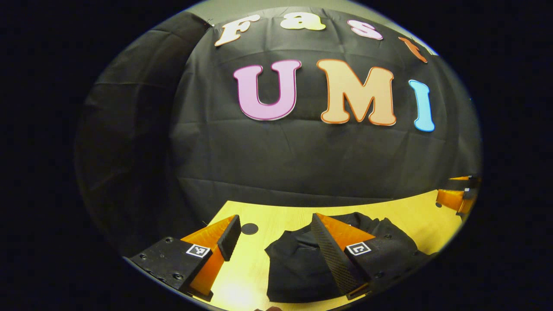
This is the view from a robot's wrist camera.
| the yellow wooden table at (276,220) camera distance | 37.5 centimeters |
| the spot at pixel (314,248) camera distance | 25.5 centimeters |
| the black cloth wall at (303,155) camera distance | 53.4 centimeters |
